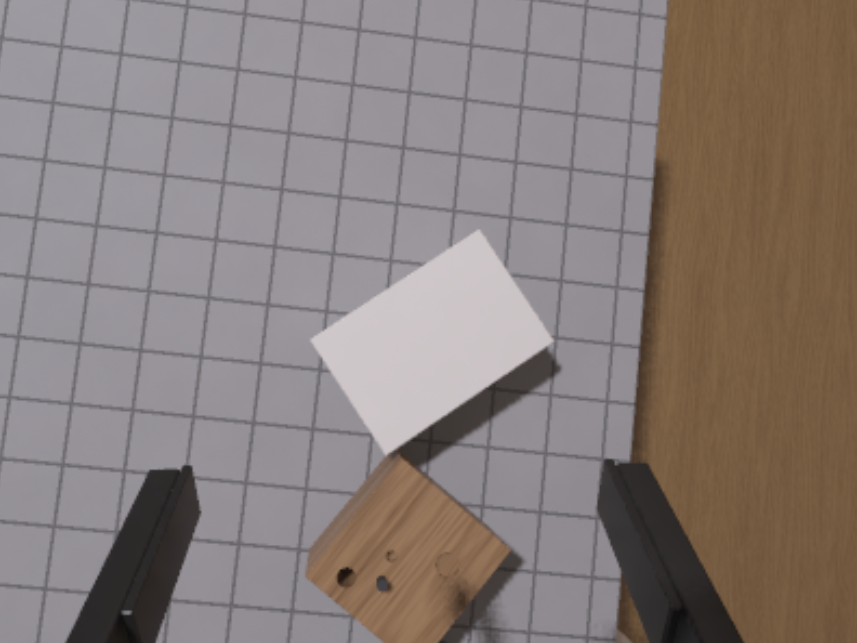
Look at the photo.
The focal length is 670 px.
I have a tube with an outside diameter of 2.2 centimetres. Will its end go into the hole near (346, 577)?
no
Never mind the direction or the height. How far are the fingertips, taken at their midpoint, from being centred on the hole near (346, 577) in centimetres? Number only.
10.0
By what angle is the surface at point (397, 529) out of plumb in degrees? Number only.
90
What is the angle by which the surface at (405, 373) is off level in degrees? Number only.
0
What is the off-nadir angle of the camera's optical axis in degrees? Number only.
9
